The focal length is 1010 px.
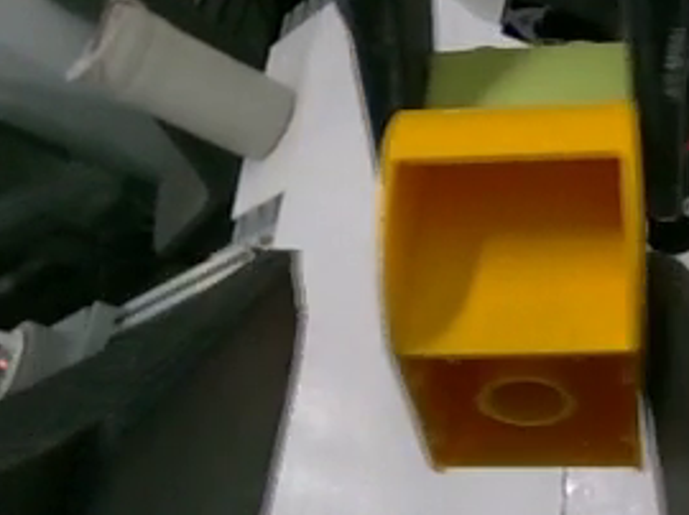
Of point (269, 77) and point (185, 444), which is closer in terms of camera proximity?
point (185, 444)

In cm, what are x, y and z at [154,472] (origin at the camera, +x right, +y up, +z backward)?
(-1.7, -1.9, -9.6)

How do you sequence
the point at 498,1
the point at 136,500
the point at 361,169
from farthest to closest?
the point at 361,169, the point at 498,1, the point at 136,500

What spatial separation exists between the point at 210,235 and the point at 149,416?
199.2cm

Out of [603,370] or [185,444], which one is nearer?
[185,444]

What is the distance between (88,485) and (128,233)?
3.269 m

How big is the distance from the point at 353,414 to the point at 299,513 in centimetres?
7.7

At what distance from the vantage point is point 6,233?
3015mm

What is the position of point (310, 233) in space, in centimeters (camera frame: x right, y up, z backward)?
(-2.7, 2.2, -85.8)

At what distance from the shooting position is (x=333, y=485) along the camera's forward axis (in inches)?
27.57

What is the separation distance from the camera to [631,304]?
12.0 cm

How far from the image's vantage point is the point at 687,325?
0.354 ft

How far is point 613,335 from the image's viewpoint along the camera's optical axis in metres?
0.120

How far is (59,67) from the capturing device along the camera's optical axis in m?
2.874

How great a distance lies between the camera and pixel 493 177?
0.427 ft

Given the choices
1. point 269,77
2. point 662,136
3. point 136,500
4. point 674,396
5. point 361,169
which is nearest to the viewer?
point 136,500

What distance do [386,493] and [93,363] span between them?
56.5 cm

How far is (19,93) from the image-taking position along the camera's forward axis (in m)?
2.944

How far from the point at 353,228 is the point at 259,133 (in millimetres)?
208

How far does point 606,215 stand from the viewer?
12.4 centimetres

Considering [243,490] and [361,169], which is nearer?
[243,490]

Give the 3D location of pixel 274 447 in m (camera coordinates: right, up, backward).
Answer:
(-0.009, -0.025, -0.143)

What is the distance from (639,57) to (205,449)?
0.079 meters
